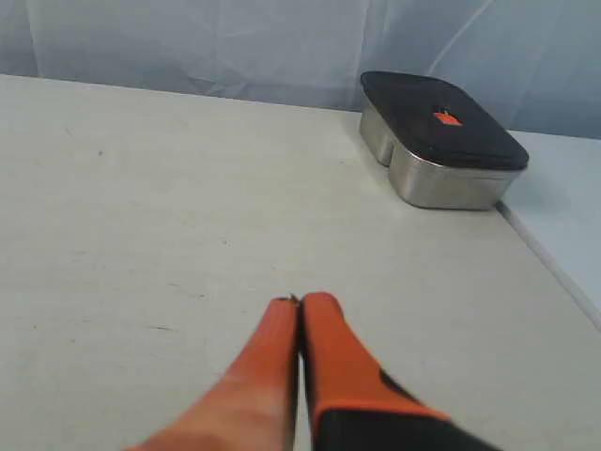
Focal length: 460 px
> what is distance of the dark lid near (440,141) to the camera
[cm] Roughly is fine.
Looks like 48 cm.
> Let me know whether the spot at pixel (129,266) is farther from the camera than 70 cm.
no
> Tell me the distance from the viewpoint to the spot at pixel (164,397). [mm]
Maybe 278 mm.
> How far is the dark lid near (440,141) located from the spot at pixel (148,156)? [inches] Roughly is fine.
roughly 12 in
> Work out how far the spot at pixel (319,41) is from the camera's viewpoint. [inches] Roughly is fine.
It's about 27 in away.
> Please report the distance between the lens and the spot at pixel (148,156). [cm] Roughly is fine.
Looks like 50 cm.
